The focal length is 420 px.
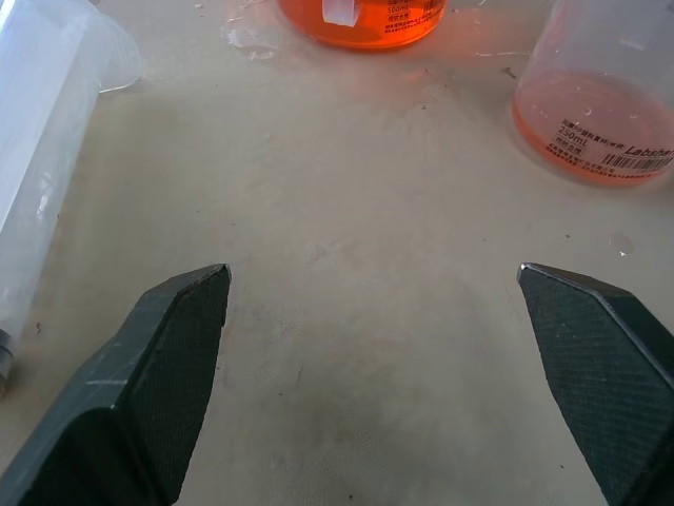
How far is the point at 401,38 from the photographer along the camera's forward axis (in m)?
0.19

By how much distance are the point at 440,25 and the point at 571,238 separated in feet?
0.43

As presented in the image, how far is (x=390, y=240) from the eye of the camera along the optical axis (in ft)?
0.46

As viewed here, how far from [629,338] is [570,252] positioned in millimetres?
84

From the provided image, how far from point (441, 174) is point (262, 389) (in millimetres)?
101

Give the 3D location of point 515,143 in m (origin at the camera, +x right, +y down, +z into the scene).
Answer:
(0.072, -0.045, 0.167)

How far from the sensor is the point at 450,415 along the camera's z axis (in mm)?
112

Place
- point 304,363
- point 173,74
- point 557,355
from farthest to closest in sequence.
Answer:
point 173,74 > point 304,363 > point 557,355

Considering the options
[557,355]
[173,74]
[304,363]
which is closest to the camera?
[557,355]

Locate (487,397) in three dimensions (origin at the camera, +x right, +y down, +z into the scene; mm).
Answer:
(41, 40, 113)

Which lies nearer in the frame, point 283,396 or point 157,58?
point 283,396

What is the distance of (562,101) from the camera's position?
148 mm

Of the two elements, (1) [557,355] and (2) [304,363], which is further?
(2) [304,363]

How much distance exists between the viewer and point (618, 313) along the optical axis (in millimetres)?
69

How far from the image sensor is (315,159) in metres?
0.16

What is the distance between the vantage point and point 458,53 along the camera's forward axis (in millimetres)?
195

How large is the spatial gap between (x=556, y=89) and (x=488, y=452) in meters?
0.12

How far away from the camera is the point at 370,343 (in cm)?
12.2

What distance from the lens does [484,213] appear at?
0.488 ft

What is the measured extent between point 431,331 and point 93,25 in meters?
0.17

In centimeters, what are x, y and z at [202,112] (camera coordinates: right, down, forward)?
(-5.6, -5.9, 17.1)

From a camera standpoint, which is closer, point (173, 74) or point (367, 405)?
point (367, 405)

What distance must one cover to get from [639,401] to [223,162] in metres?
0.14
